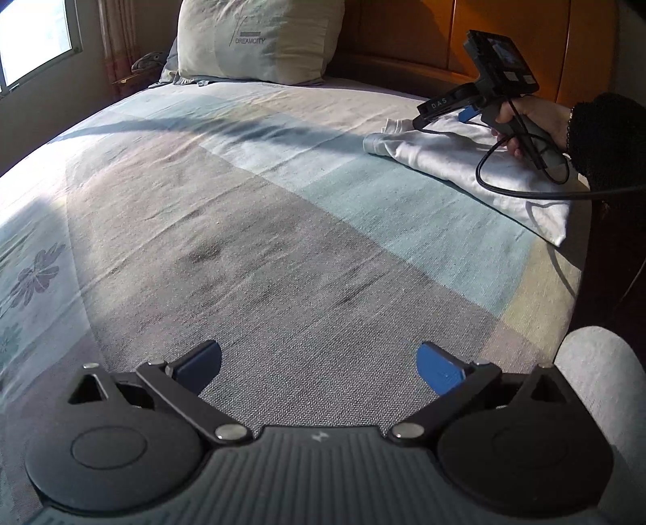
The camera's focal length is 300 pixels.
Depth to point (75, 297), please.
a. 222 millimetres
b. 421 millimetres
c. 798 millimetres
d. 117 millimetres
Answer:
a.
Depth to the white garment near (463, 161), please.
a. 196 millimetres
b. 314 millimetres
c. 501 millimetres
d. 799 millimetres
Answer:
b.
Depth to the cream pillow near (257, 40), please.
a. 593 millimetres
b. 323 millimetres
Answer:
a.
Depth to point (339, 138), please.
a. 406 millimetres
b. 585 millimetres
Answer:
a.
Depth to point (261, 282), please.
a. 233 millimetres
b. 1025 millimetres
c. 489 millimetres
Answer:
a.
Depth to point (263, 333), please.
a. 81 millimetres
b. 128 millimetres
c. 202 millimetres
Answer:
c.
What is the distance between point (261, 282) and the white garment near (463, 161), measured point to point?
a. 271 millimetres
b. 502 millimetres
c. 1727 millimetres
d. 931 millimetres
Answer:
a.
Point (514, 435) closer than 40 millimetres to the lens?
a. No
b. Yes
Answer:
a.
